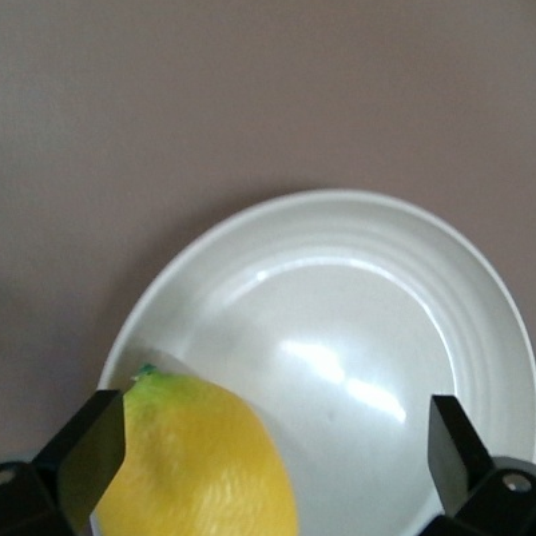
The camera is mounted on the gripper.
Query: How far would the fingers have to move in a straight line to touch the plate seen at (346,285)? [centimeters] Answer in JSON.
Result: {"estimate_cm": 8.2}
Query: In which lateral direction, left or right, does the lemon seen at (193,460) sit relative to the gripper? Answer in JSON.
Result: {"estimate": "left"}
